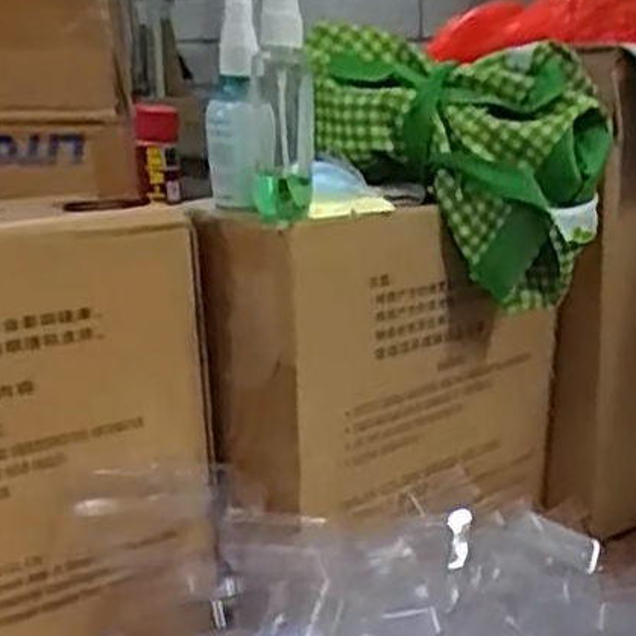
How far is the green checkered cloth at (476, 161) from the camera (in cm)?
67.6
